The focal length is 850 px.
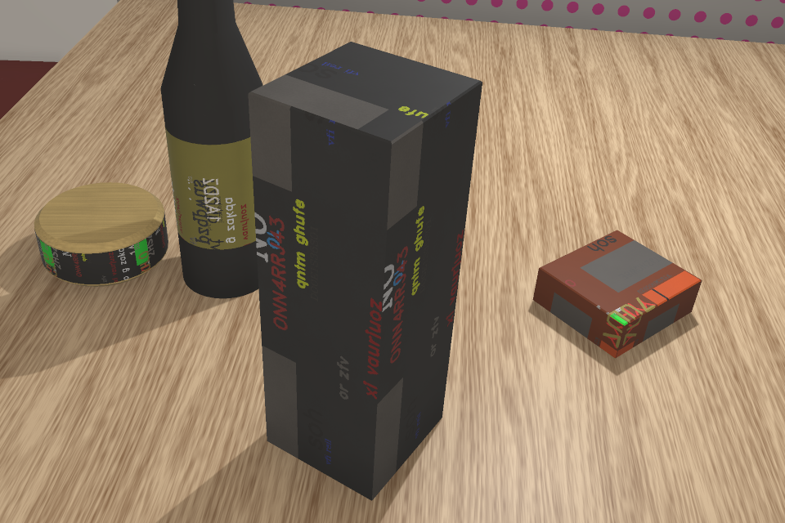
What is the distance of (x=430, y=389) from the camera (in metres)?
0.450

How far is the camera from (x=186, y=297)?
562 mm

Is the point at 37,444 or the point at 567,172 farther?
the point at 567,172

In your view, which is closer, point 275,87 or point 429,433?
point 275,87

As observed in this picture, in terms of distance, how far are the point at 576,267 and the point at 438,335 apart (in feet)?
0.552

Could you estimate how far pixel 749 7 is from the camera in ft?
3.199

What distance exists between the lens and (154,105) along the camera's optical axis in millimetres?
788

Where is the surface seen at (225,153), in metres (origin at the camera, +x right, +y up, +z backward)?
(-0.099, 0.064, -0.501)

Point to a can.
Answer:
(101, 234)

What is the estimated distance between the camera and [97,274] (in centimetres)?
55.6

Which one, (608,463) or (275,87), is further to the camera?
(608,463)

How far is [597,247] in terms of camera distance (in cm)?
58.3

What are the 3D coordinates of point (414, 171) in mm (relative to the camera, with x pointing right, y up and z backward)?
(9, 36, -338)

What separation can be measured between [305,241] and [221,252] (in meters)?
0.188

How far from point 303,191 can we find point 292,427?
0.487ft

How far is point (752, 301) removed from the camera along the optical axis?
589 mm

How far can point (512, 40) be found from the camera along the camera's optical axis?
0.964 metres

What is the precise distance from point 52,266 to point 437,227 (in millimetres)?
306
